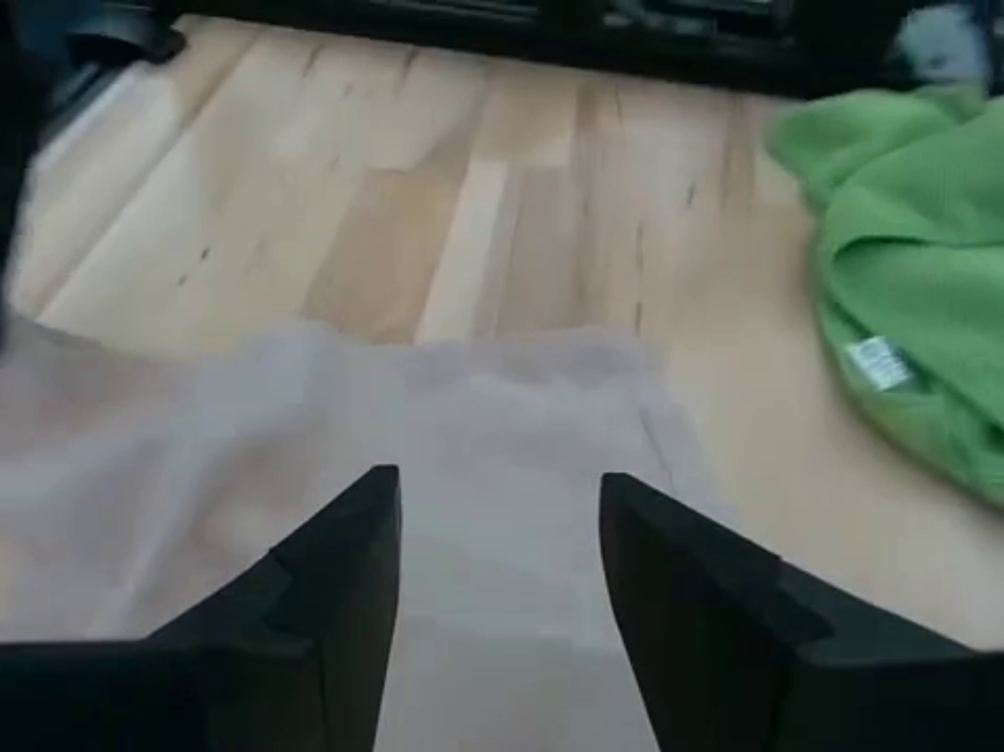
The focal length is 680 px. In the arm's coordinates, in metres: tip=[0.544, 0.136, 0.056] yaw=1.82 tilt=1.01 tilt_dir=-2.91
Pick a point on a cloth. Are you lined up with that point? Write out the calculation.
Cloth: pixel (952, 179)
Spot straight below the gripper: (470, 642)
Offset right in the picture: about 0.180 m
Offset up in the picture: about 0.160 m
Picture right, in the arm's axes = (cos(yaw), sin(yaw)) = (cos(1.82), sin(1.82)) = (-0.247, 0.969)
Picture up, in the arm's axes = (-sin(yaw), cos(yaw)) = (-0.969, -0.247)
Move = offset right * picture right + offset up * picture up = 0.180 * (-0.247, 0.969) + 0.160 * (-0.969, -0.247) = (-0.200, 0.135) m
Target = tip + move = (0.544, 0.136) + (-0.200, 0.135) = (0.344, 0.271) m
Distance to move = sqrt((-0.200)^2 + 0.135^2) = 0.241 m
Lined up (within 0.02 m)? 0.241 >= 0.02, so no
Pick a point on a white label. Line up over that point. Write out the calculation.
White label: pixel (872, 353)
Spot straight below the gripper: (470, 642)
Offset right in the picture: about 0.140 m
Offset up in the picture: about 0.097 m
Picture right, in the arm's axes = (cos(yaw), sin(yaw)) = (cos(1.82), sin(1.82)) = (-0.247, 0.969)
Picture up, in the arm's axes = (-sin(yaw), cos(yaw)) = (-0.969, -0.247)
Move = offset right * picture right + offset up * picture up = 0.140 * (-0.247, 0.969) + 0.097 * (-0.969, -0.247) = (-0.129, 0.112) m
Target = tip + move = (0.544, 0.136) + (-0.129, 0.112) = (0.415, 0.248) m
Distance to move = sqrt((-0.129)^2 + 0.112^2) = 0.171 m
Lined up before moving (within 0.02 m)? 0.171 >= 0.02, so no
